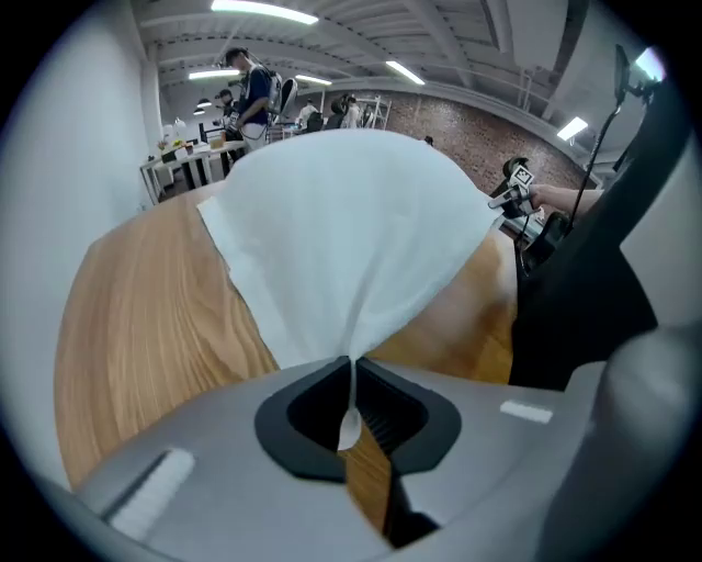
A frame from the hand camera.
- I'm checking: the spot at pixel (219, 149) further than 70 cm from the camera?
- Yes.
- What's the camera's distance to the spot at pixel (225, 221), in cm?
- 18.7 cm.
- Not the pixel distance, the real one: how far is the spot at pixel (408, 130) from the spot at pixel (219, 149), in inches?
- 184.6 in.
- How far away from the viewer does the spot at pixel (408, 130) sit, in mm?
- 3459 mm.
